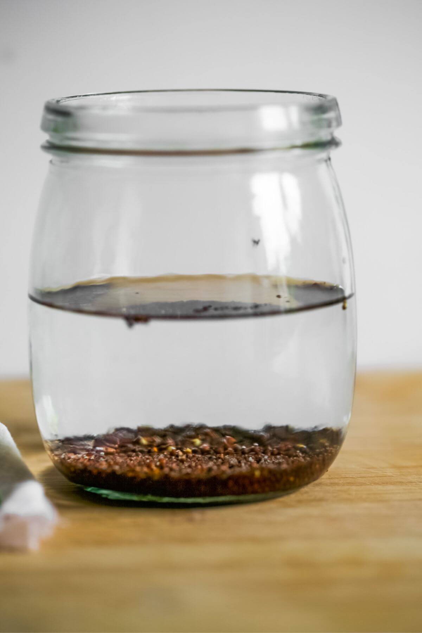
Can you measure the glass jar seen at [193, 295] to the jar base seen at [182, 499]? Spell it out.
Fifty-two millimetres.
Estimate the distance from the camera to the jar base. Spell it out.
Two hundred ninety-one millimetres.
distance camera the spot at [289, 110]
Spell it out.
Two hundred eighty-five millimetres.
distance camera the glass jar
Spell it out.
Three hundred eleven millimetres.
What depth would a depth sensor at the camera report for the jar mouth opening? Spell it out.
Two hundred eighty millimetres.
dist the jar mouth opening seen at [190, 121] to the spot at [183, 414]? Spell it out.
Sixty-eight millimetres.
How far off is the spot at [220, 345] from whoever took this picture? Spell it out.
Two hundred eighty-nine millimetres.
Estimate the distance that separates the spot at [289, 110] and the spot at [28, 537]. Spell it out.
One hundred twelve millimetres.
